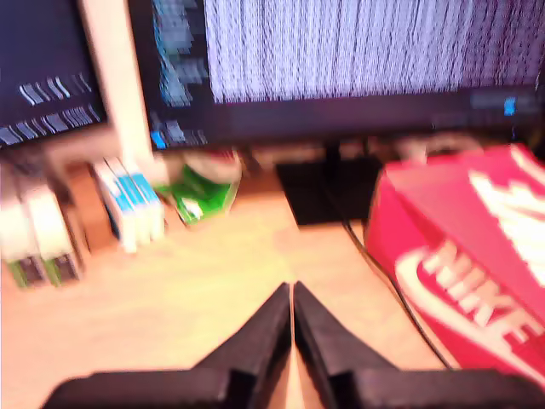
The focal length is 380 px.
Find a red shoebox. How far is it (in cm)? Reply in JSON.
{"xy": [464, 256], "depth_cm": 35.9}
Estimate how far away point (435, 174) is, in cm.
45.8
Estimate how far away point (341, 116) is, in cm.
49.6
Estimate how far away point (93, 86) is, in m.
0.477
